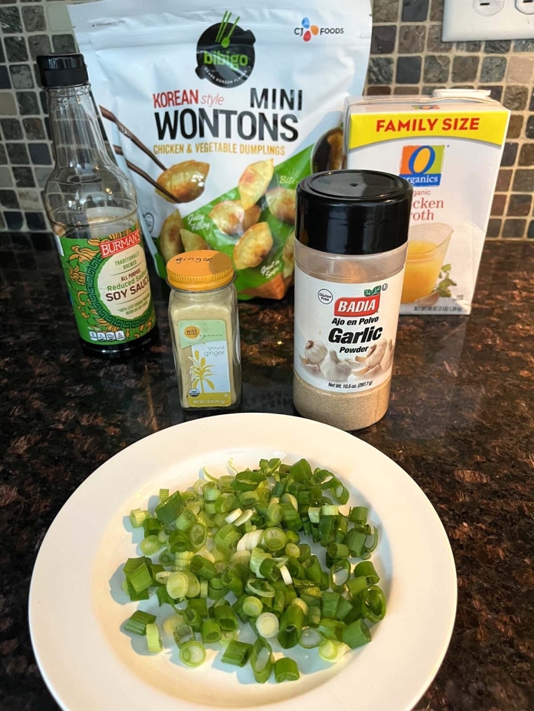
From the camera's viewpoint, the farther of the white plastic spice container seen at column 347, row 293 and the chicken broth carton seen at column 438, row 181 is the chicken broth carton.
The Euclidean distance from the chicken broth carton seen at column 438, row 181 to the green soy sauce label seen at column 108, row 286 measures 269mm.
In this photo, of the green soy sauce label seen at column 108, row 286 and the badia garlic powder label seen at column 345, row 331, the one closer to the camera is the badia garlic powder label.
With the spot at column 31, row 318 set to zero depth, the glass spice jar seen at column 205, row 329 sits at -160mm.
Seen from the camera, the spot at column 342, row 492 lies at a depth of 540mm.
